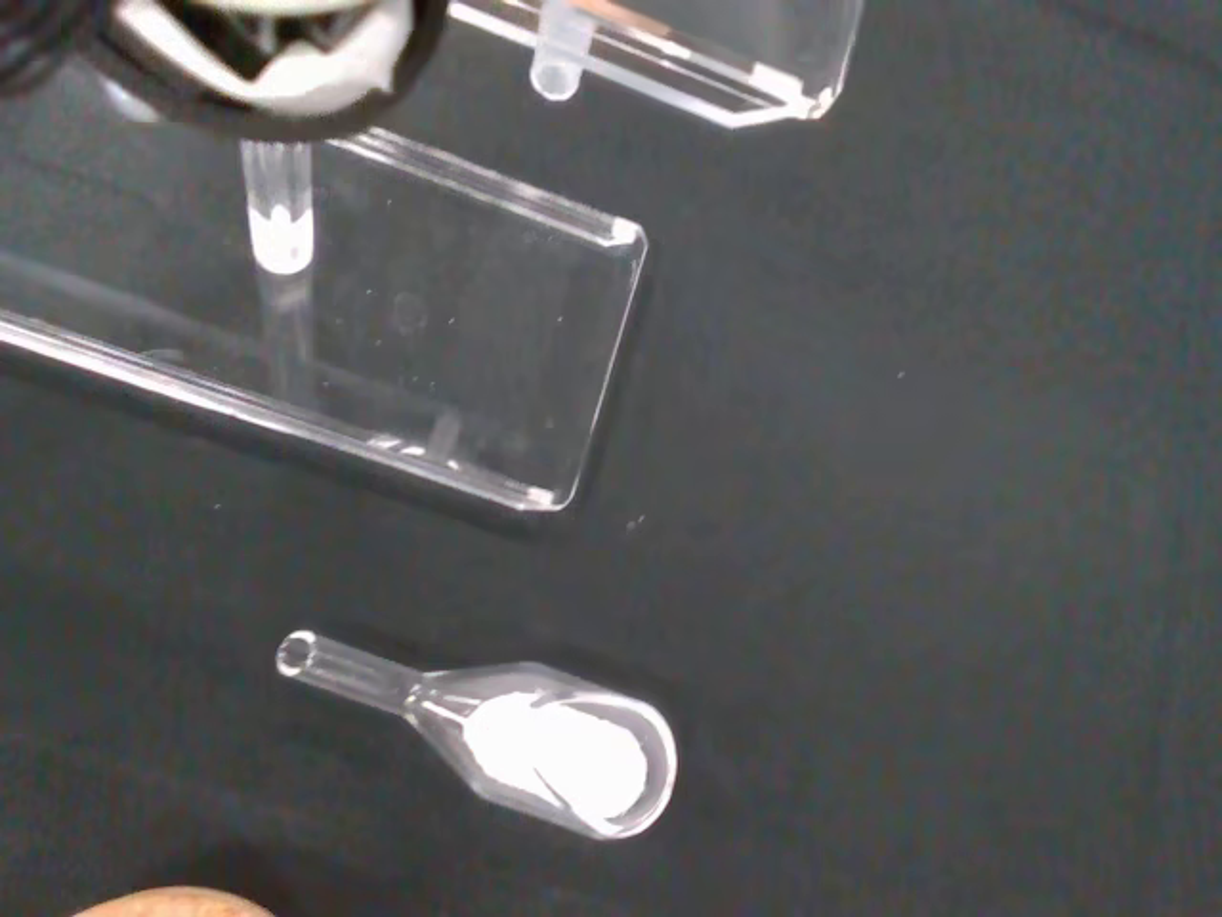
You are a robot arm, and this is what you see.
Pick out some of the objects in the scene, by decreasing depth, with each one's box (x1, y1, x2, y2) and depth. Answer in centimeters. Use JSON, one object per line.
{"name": "clear plastic container", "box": [0, 69, 645, 512], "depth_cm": 34.1}
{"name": "white powder", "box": [464, 693, 647, 820], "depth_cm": 30.8}
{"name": "clear plastic scoop", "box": [277, 630, 678, 841], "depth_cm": 30.5}
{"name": "clear plastic container", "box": [449, 0, 863, 128], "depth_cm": 16.7}

